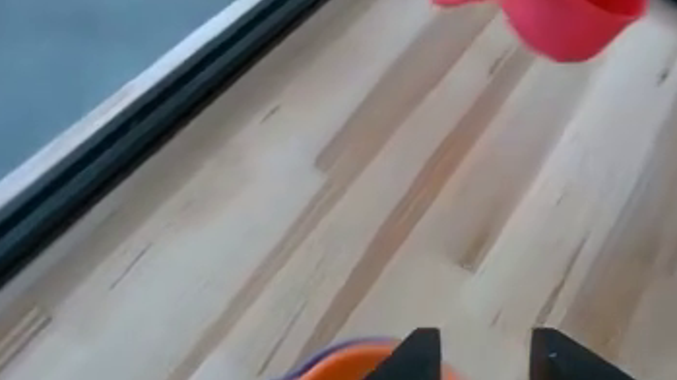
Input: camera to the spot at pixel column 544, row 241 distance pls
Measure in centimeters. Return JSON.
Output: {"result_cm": 36}
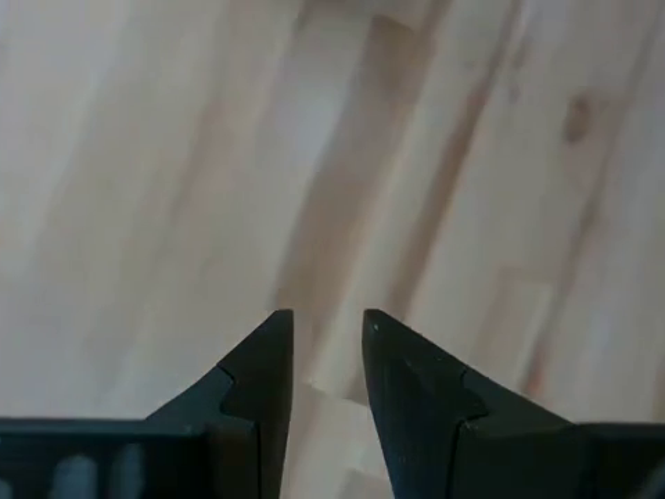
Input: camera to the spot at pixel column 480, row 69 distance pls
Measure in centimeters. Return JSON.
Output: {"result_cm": 30}
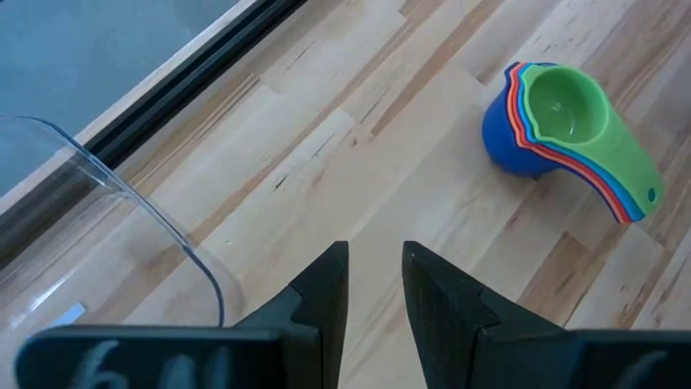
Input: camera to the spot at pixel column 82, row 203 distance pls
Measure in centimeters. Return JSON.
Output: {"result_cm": 28}
